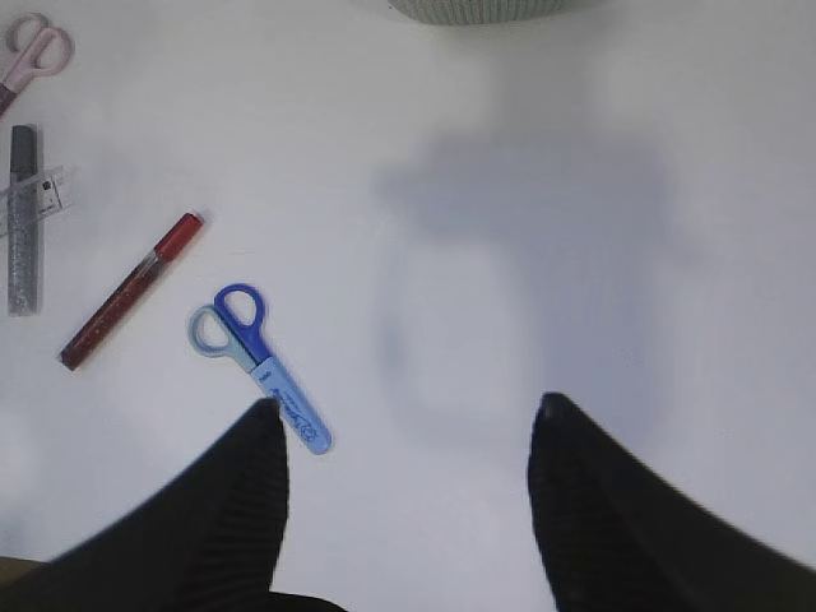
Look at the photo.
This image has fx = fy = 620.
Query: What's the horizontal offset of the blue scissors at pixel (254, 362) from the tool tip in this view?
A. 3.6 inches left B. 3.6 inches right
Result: A.
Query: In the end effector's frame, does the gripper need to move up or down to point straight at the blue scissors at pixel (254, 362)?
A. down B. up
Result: A.
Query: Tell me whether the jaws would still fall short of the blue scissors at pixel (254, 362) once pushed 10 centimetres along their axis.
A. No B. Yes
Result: B.
